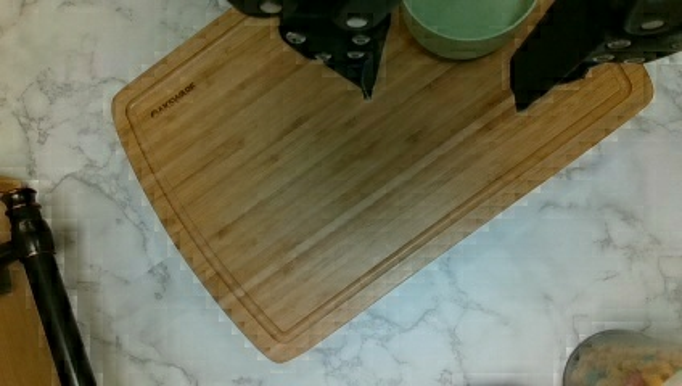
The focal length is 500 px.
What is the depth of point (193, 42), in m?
0.465
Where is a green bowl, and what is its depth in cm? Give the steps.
Position in the image: (467, 23)
Endpoints: (409, 29), (517, 29)
Apparent size = 517 - 409 = 108 px
Physical size ≈ 8.3 cm
Distance from the camera = focal length · physical size / apparent size = 500 · 8.3 / 108 = 38.4 cm
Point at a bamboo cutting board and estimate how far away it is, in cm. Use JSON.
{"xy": [354, 185], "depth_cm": 42.7}
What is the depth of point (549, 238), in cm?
42.1
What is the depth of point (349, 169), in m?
0.429
